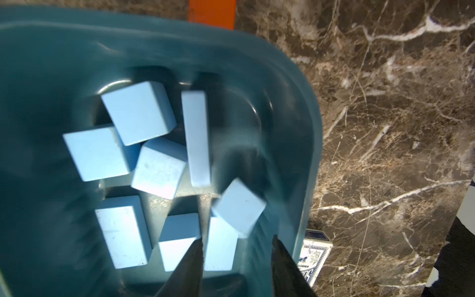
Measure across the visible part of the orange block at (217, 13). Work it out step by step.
True size ≈ 2.9 cm
Edges: (188, 12), (234, 14)
Apparent size = √((234 - 188)² + (14 - 12)²) = 46 px
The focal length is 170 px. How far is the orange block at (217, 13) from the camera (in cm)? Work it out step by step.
Depth = focal length · true size / apparent size = 170 · 2.9 / 46 = 10.7 cm
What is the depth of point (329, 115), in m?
0.154
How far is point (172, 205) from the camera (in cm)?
15.6
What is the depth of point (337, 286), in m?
0.231
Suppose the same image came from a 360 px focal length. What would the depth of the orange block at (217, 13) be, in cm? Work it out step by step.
Depth = focal length · true size / apparent size = 360 · 2.9 / 46 = 22.7 cm
